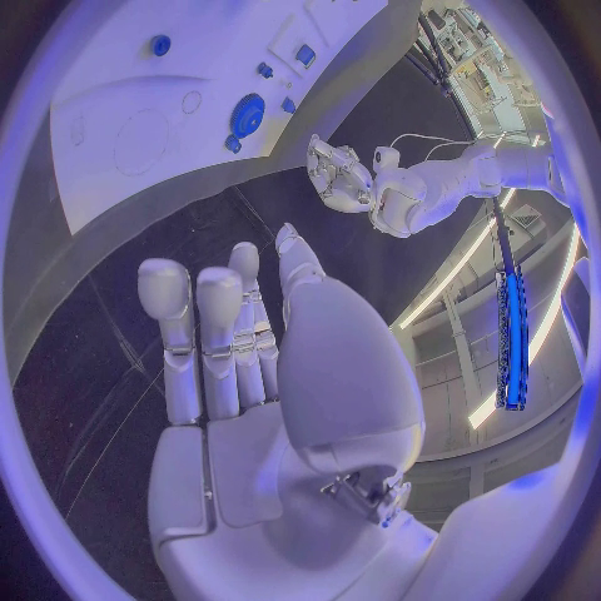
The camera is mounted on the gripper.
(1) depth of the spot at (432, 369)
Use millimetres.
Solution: 2103
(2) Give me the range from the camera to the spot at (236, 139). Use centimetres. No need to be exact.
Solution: 20
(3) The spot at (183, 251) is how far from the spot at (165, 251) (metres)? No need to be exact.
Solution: 0.09
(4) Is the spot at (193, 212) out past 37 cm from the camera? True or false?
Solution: True
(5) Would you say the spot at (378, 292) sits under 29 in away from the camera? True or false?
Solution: False
